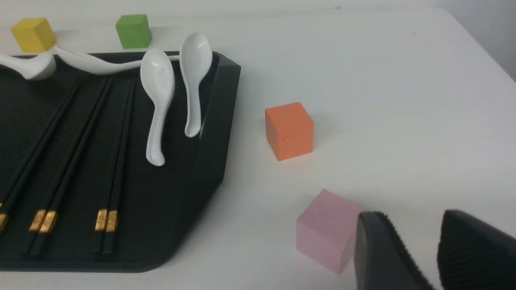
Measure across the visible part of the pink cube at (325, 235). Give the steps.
Physical size: about 4.8 cm
Edge pixels: (311, 258), (347, 200)
Apparent size = sqrt((347 - 311)^2 + (258 - 200)^2) = 68 px
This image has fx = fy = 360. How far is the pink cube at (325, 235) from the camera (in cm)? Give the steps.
Depth = focal length * physical size / apparent size = 360 * 4.8 / 68 = 25.4 cm
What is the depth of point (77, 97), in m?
0.424
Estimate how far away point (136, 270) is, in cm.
24.9
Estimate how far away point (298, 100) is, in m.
0.410
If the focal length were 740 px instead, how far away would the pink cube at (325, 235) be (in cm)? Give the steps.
Depth = focal length * physical size / apparent size = 740 * 4.8 / 68 = 52.2 cm
